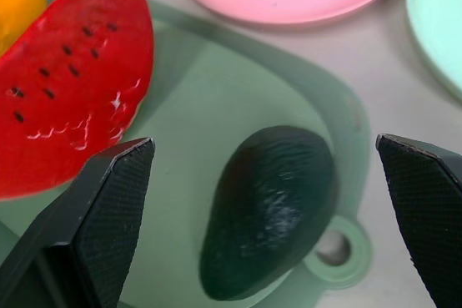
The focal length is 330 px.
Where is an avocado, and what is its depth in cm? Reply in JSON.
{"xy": [265, 219], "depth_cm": 13.2}
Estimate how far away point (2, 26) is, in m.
0.223
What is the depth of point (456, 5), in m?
0.220
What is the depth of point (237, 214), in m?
0.138
